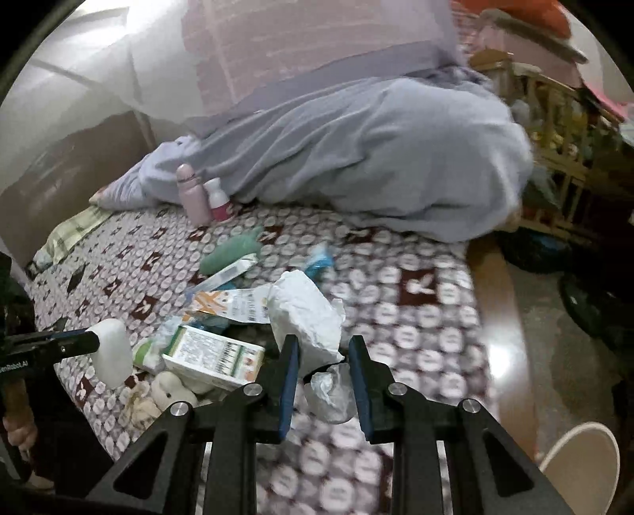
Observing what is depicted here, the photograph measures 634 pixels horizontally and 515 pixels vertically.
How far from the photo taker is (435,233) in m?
0.30

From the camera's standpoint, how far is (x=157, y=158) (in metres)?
0.81

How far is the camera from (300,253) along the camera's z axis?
393mm

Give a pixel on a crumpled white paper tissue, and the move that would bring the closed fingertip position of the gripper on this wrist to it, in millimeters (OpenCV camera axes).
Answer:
(305, 313), offset (-8, -20, -9)

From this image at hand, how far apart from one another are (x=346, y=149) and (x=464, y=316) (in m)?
0.26

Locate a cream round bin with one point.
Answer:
[579,460]

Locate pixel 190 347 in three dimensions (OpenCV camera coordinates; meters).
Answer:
(-0.135, 0.070, 0.225)

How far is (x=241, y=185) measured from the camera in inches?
18.34

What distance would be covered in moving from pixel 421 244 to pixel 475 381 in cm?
20.2

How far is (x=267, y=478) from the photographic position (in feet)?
0.51

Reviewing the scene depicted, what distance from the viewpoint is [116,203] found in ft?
2.88

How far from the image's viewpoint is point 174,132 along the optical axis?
4.812 feet

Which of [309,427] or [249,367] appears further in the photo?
[249,367]

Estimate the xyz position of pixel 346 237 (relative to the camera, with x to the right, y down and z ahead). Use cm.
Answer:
(4.4, -7.0, 39.2)

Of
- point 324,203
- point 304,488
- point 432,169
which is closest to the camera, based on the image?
point 304,488

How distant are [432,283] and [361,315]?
0.09 m

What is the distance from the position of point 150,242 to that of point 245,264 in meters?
0.44

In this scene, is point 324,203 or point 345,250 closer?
point 345,250

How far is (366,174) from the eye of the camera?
0.978 ft
